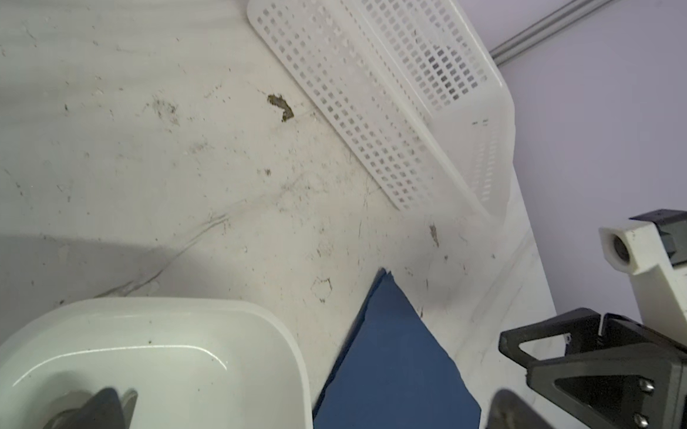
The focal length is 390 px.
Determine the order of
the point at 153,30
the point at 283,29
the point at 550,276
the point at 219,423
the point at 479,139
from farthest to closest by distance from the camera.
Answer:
the point at 550,276, the point at 479,139, the point at 283,29, the point at 153,30, the point at 219,423

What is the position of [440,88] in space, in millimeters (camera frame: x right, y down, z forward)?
(139, -176, 589)

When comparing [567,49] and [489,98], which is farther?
[567,49]

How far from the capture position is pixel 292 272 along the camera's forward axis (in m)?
0.339

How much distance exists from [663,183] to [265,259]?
716 millimetres

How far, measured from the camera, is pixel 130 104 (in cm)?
27.1

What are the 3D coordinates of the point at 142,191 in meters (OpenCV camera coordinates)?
(-0.139, -0.015, 0.263)

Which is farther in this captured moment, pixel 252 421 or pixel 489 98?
pixel 489 98

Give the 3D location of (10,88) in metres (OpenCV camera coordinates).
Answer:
(-0.201, -0.071, 0.220)

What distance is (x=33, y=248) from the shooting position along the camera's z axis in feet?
0.690

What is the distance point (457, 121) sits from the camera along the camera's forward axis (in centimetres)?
59.5

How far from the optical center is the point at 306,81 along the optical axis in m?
0.393

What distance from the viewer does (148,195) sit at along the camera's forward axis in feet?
0.870

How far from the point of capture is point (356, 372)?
14.13 inches

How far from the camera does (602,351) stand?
281 mm

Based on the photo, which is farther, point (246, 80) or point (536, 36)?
point (536, 36)

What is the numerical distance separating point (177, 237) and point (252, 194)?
0.077 metres

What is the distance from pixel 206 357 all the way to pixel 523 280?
566 mm

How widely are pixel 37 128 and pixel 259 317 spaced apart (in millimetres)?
172

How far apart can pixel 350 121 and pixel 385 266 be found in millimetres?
147

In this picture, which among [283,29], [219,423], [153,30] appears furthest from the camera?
[283,29]

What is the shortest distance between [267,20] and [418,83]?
0.963 ft

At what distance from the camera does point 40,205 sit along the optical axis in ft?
0.714
